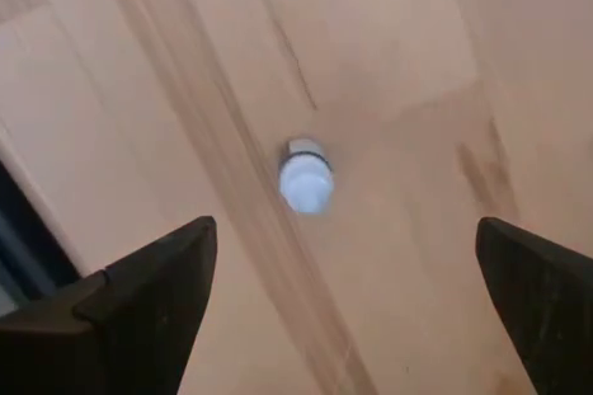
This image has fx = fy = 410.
To fit around the lone bottle seen at x=306, y=177, the fingers should spread 20 millimeters.
